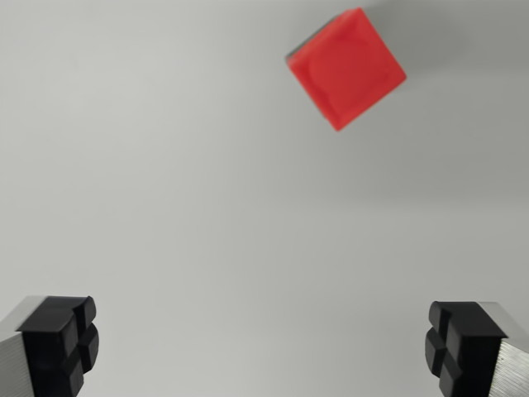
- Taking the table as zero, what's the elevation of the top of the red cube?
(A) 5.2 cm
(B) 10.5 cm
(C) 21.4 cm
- B
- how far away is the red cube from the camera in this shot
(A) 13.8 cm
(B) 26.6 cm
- B
